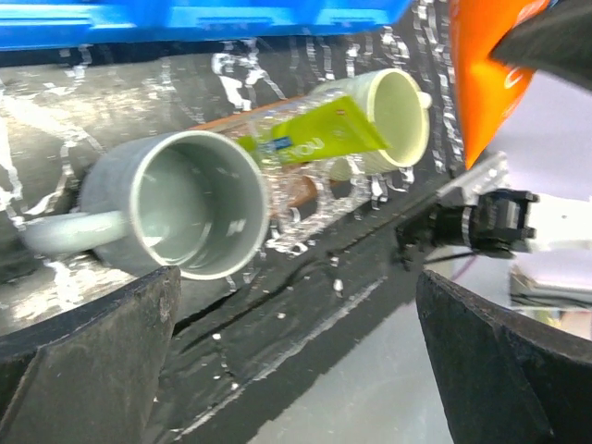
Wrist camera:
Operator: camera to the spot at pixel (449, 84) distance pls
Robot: about 0.66 meters
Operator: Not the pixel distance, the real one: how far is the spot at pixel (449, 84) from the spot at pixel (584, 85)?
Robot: about 0.54 meters
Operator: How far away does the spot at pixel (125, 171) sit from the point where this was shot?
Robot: about 0.22 meters
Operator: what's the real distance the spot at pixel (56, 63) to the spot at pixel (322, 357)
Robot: about 0.38 meters
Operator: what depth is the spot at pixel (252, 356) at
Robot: about 0.40 meters
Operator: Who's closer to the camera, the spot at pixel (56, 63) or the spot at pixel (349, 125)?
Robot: the spot at pixel (349, 125)
